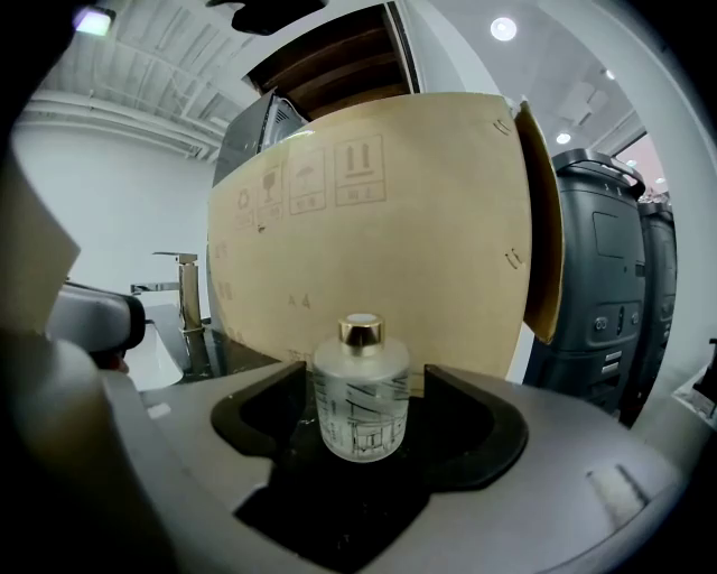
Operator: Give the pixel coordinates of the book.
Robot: I can't find the book in this picture.
Operator: Where along the depth axis is the spot at pixel [374, 278], counting from the camera, in cm?
Robot: Around 15.7 centimetres.
Operator: Taking depth into account, what's the distance between the spot at pixel [335, 234] and the spot at pixel [335, 220], in cm?
Robot: I'd say 1.4 centimetres.
